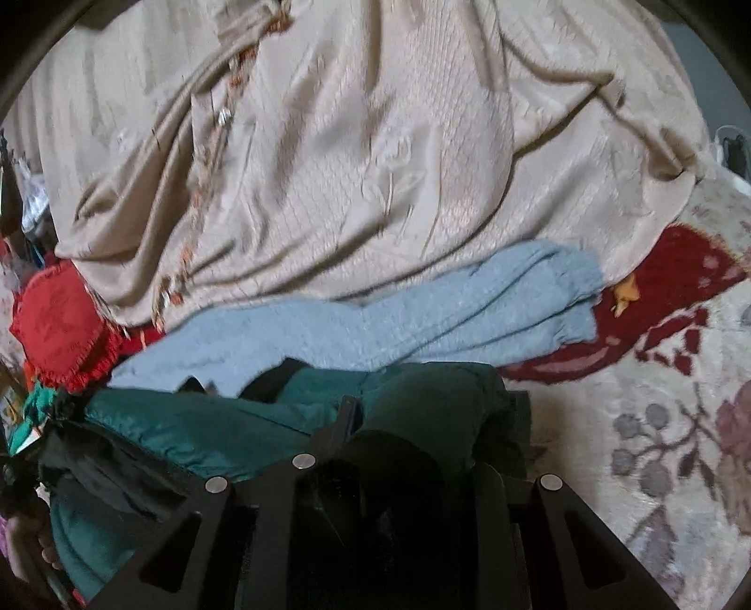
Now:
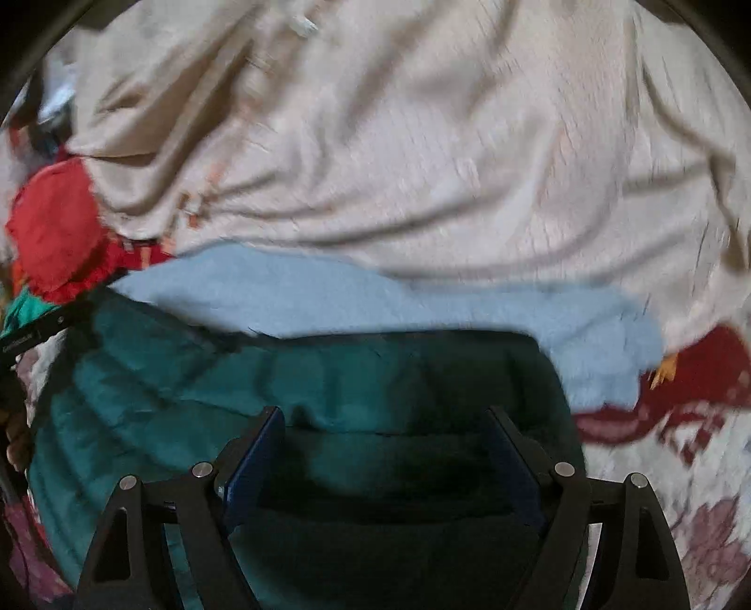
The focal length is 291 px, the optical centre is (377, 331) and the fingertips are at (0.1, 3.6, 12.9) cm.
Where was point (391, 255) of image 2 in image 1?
[334, 283]
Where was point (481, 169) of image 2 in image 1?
[383, 187]
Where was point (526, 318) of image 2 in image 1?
[455, 294]
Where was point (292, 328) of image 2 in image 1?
[269, 363]
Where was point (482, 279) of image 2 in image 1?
[413, 276]
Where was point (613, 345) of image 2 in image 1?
[545, 284]
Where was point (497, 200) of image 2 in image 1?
[405, 208]
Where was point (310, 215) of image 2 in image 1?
[263, 269]
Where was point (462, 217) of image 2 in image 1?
[381, 232]
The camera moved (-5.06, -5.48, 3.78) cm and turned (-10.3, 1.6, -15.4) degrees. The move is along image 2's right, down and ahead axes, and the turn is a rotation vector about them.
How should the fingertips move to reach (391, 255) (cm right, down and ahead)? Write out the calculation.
Match in image 1: (334, 283)
Lens distortion: small
With the camera's turn undone = (334, 283) rotated by (10.3, -1.6, 15.4) degrees = (346, 216)
Parallax in x = 346 - 391 = -45 px
Pixels from centre = 346 - 377 = -31 px
Depth = (focal length * move right - pixels from centre * move ahead) / parallax = (291 * (-5.06) - (-31) * 3.78) / (-45) = (-1472.46 - (-117.18)) / (-45) = -1355.28 / (-45) = 30.1 cm
Right of the camera ≈ 1.5 cm
Down from the camera ≈ -8.0 cm
Offset = (right, down, depth) - fingertips = (1.5, -8.0, 30.1) - (0.1, 3.6, 12.9) = (1.4, -11.6, 17.2) cm
Between the fingers? no
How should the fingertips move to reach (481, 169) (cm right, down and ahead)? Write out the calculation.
Match in image 1: (383, 187)
Lens distortion: too large to triangulate
Estimated depth ≈ 24.3 cm
Right of the camera ≈ 10.3 cm
Down from the camera ≈ -16.2 cm
Offset = (right, down, depth) - fingertips = (10.3, -16.2, 24.3) - (0.1, 3.6, 12.9) = (10.2, -19.8, 11.4) cm
Between the fingers? no
